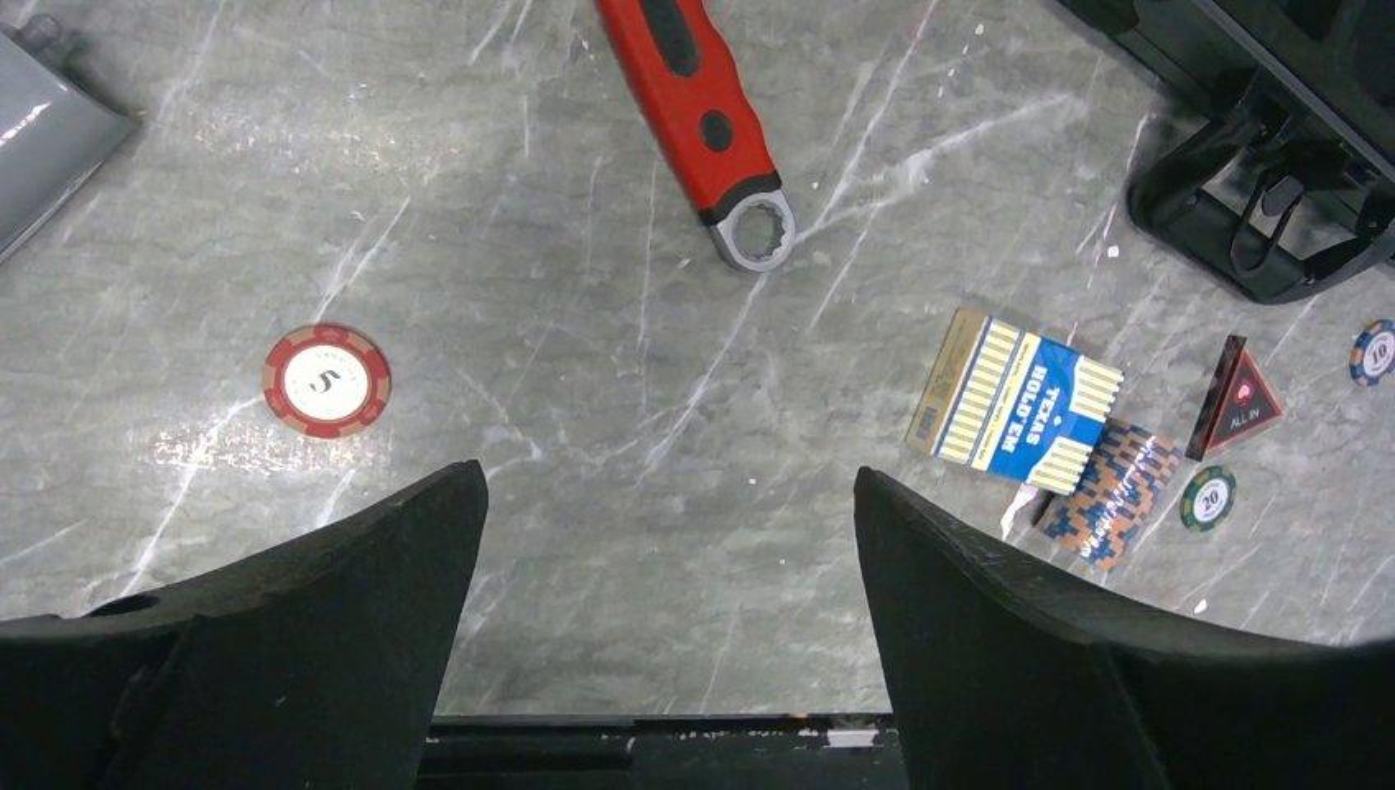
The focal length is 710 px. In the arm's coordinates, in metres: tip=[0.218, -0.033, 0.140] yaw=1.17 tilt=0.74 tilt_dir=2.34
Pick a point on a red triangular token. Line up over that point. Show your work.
Red triangular token: at (1242, 410)
Where the gripper would land: (564, 372)
Offset right in the picture ≈ 0.368 m
Offset up in the picture ≈ -0.038 m
Picture right, in the arm's axes = (cos(yaw), sin(yaw)) = (cos(1.17), sin(1.17)) = (0.390, 0.921)
Picture up, in the arm's axes = (-sin(yaw), cos(yaw)) = (-0.921, 0.390)
Move = offset right * picture right + offset up * picture up = 0.368 * (0.390, 0.921) + (-0.038) * (-0.921, 0.390) = (0.179, 0.324) m
New position = tip + move = (0.218, -0.033) + (0.179, 0.324) = (0.397, 0.291) m
Length of the move = sqrt(0.179^2 + 0.324^2) = 0.370 m
Lined up already (within 0.02 m)? 0.370 >= 0.02, so no
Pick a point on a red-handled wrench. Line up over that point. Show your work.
Red-handled wrench: at (670, 48)
Where the gripper would land: (564, 372)
Offset right in the picture ≈ 0.036 m
Offset up in the picture ≈ 0.113 m
Picture right, in the arm's axes = (cos(yaw), sin(yaw)) = (cos(1.17), sin(1.17)) = (0.390, 0.921)
Picture up, in the arm's axes = (-sin(yaw), cos(yaw)) = (-0.921, 0.390)
Move = offset right * picture right + offset up * picture up = 0.036 * (0.390, 0.921) + 0.113 * (-0.921, 0.390) = (-0.090, 0.077) m
New position = tip + move = (0.218, -0.033) + (-0.090, 0.077) = (0.128, 0.044) m
Length of the move = sqrt((-0.090)^2 + 0.077^2) = 0.118 m
Lined up already (within 0.02 m)? 0.118 >= 0.02, so no
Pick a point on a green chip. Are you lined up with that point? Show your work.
Green chip: at (1208, 501)
Where the gripper would land: (564, 372)
Offset right in the picture ≈ 0.366 m
Offset up in the picture ≈ -0.094 m
Picture right, in the arm's axes = (cos(yaw), sin(yaw)) = (cos(1.17), sin(1.17)) = (0.390, 0.921)
Picture up, in the arm's axes = (-sin(yaw), cos(yaw)) = (-0.921, 0.390)
Move = offset right * picture right + offset up * picture up = 0.366 * (0.390, 0.921) + (-0.094) * (-0.921, 0.390) = (0.229, 0.300) m
New position = tip + move = (0.218, -0.033) + (0.229, 0.300) = (0.447, 0.267) m
Length of the move = sqrt(0.229^2 + 0.300^2) = 0.377 m
Lined up (within 0.02 m)? 0.377 >= 0.02, so no
